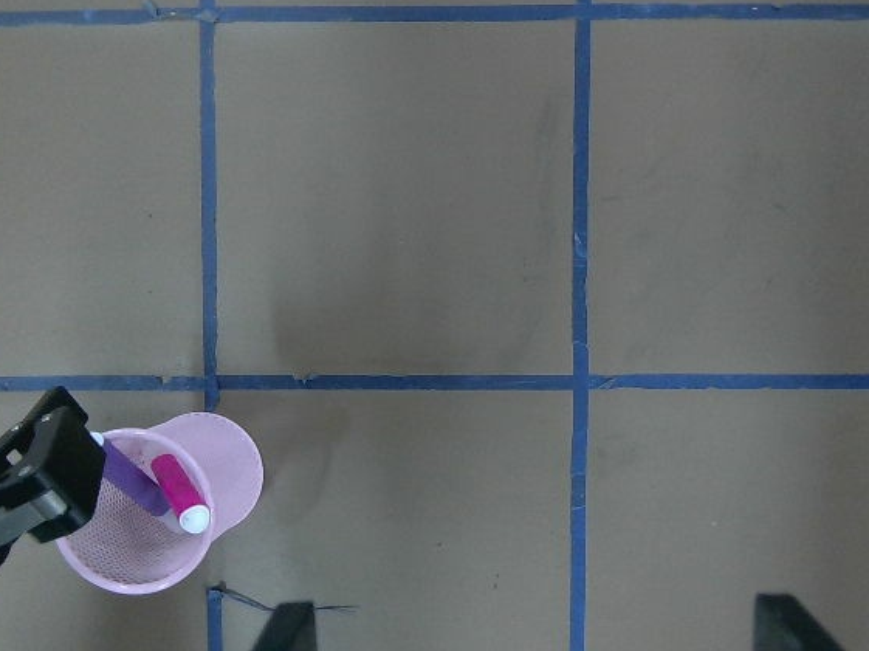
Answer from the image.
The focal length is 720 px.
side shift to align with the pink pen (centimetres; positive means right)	-17.0
